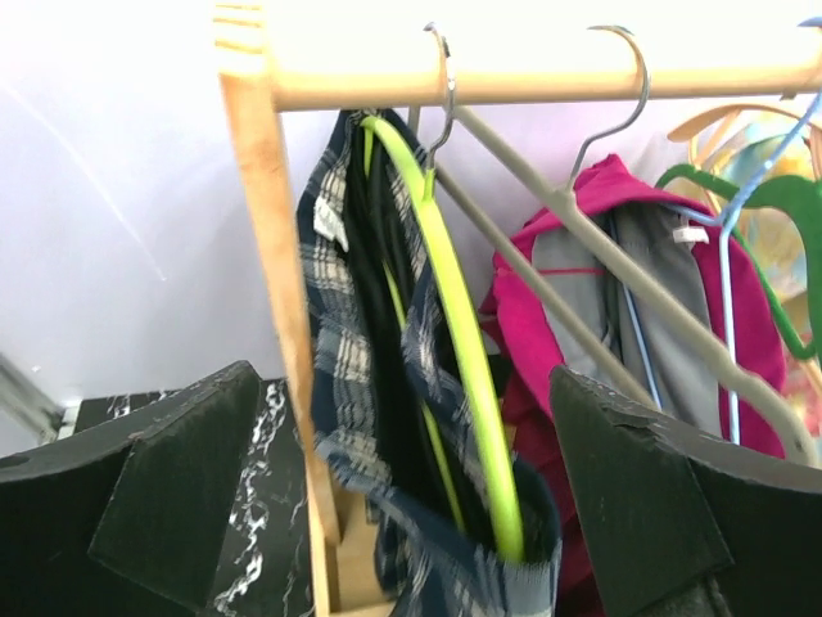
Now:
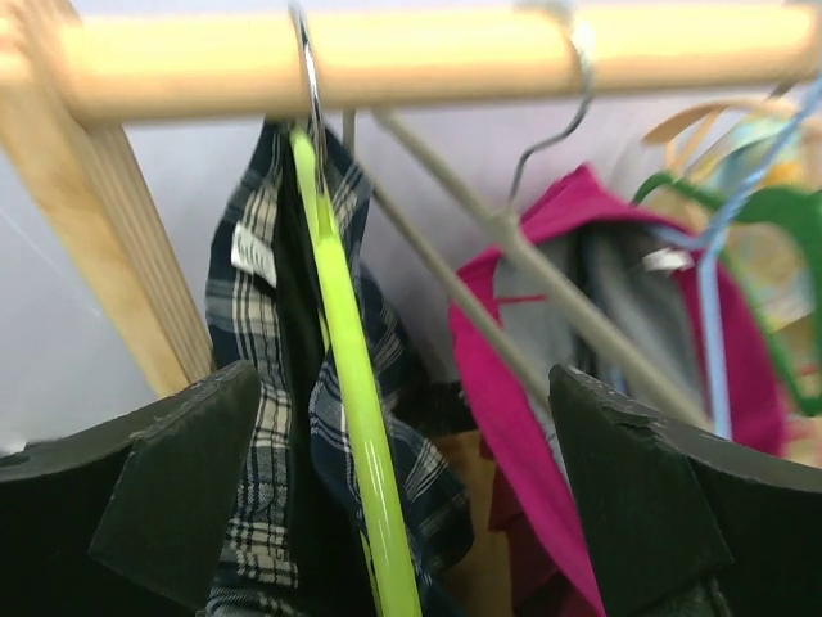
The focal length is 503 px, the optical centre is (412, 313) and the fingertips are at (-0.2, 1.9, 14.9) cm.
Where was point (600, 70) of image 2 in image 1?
[655, 77]
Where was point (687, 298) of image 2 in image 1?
[705, 268]
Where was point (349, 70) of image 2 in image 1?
[476, 74]
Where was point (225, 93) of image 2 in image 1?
[383, 89]
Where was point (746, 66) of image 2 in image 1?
[765, 76]
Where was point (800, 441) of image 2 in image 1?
[800, 393]
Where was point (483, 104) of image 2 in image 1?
[566, 100]
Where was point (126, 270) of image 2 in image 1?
[285, 220]
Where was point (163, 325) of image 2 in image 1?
[296, 268]
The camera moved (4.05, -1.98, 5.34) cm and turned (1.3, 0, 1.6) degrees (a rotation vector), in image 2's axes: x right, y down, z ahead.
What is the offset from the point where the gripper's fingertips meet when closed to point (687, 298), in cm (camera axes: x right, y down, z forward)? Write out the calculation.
Match in image 1: (705, 268)
Lens distortion: small
Without the rotation = (705, 268) rotated by (-1.3, 0, -1.6) degrees = (703, 271)
Parallax in y = 271 - 298 = -27 px
Pixels from centre = 271 - 313 = -42 px
Depth = (focal length · move down - pixels from centre · move ahead) / parallax = (503 · (-1.98) - (-42) · 5.34) / (-27) = (-995.94 - (-224.28)) / (-27) = -771.66 / (-27) = 28.6 cm
Right of the camera ≈ 15.8 cm
Down from the camera ≈ -0.8 cm
Offset = (right, down, depth) - fingertips = (15.8, -0.8, 28.6) - (-0.2, 1.9, 14.9) = (16.0, -2.7, 13.7) cm
Is that point where the fingertips would close? no
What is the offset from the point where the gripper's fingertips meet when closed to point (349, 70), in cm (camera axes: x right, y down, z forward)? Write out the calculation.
Match in image 1: (476, 74)
Lens distortion: small
Without the rotation = (476, 74) rotated by (-1.3, 0, -1.6) degrees = (469, 86)
Parallax in x = 469 - 349 = 120 px
Pixels from centre = 469 - 412 = 57 px
Depth = (focal length · move right - pixels from centre · move ahead) / parallax = (503 · 4.05 - 57 · 5.34) / 120 = (2037.15 - 304.38) / 120 = 1732.77 / 120 = 14.4 cm
Right of the camera = (x - centre x) · depth / focal length = (349 - 412) · 14.4 / 503 = -1.8 cm
Down from the camera = (y - centre y) · depth / focal length = (70 - 313) · 14.4 / 503 = -7.0 cm
Offset = (right, down, depth) - fingertips = (-1.8, -7.0, 14.4) - (-0.2, 1.9, 14.9) = (-1.6, -8.9, -0.5) cm
Is that point where the fingertips would close? no
